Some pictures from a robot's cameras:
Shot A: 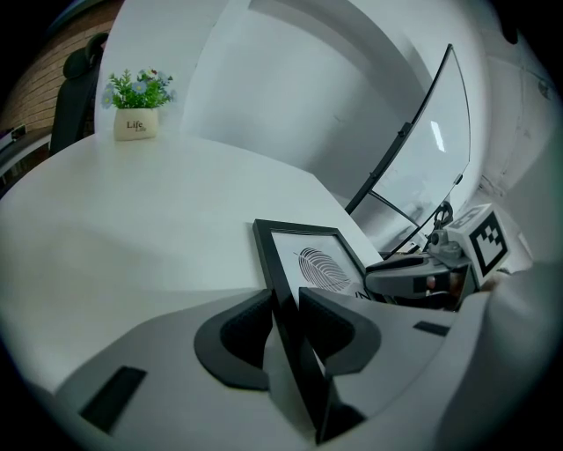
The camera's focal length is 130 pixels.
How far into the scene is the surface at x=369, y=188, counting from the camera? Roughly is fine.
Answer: About 49 cm.
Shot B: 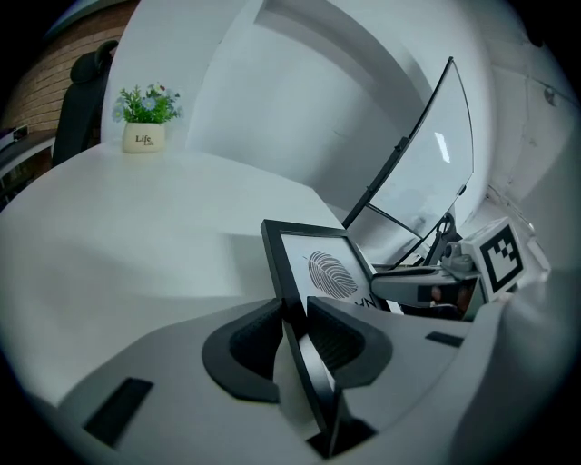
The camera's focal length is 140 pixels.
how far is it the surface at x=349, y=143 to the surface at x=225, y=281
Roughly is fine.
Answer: About 84 cm.
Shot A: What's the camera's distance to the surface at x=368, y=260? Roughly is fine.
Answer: About 23 cm.
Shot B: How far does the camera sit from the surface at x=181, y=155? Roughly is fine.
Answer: About 29 cm.
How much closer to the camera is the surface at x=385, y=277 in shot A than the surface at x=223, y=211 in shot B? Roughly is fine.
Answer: 8 cm.
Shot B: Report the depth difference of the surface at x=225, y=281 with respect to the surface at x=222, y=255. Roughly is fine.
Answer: About -2 cm.
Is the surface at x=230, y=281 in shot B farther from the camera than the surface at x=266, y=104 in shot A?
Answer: No.
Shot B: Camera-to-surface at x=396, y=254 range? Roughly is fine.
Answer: About 183 cm.
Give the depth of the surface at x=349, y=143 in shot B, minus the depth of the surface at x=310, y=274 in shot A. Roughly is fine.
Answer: 51 cm.
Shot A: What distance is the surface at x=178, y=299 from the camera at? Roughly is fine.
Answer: About 7 cm.
